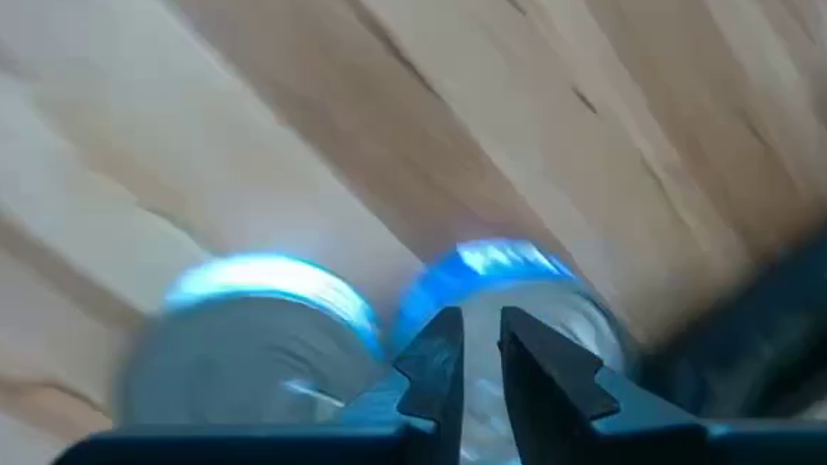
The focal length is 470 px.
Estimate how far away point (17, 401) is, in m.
0.178
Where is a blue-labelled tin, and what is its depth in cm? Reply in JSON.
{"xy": [259, 352], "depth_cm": 14.7}
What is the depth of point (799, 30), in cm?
16.3
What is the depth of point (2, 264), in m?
0.157
